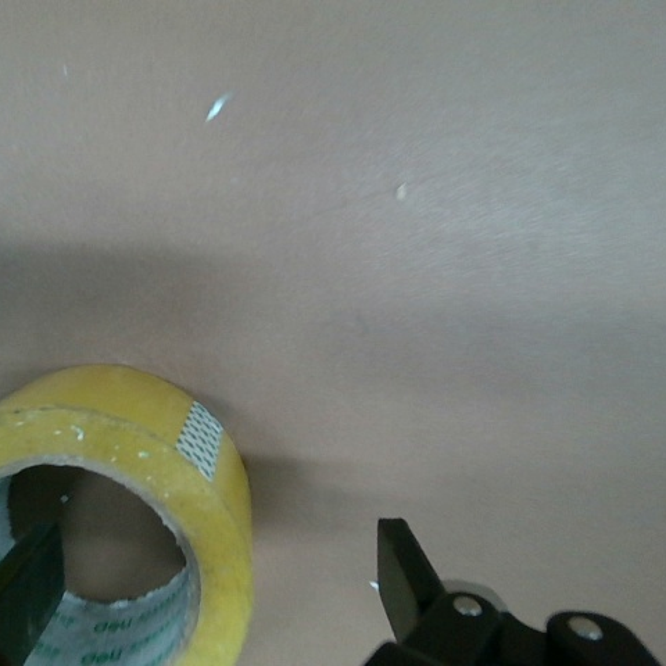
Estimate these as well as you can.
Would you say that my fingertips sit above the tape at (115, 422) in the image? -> No.
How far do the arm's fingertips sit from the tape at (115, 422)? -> Around 51 millimetres.
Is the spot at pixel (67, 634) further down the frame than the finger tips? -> Yes.
